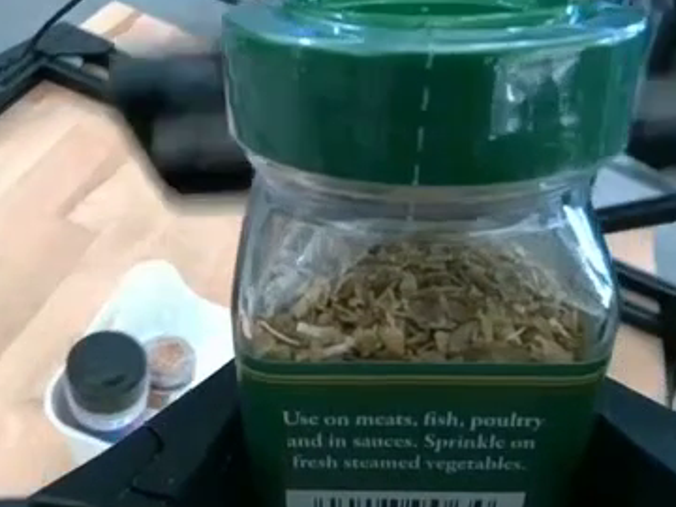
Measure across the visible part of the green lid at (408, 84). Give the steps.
Actual span: about 3.9 cm
Opposite edges: (226, 84), (635, 84)
Span in the image = 635 - 226 = 409 px
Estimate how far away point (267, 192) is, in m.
0.065
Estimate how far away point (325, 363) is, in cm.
6.3
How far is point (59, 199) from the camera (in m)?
0.550
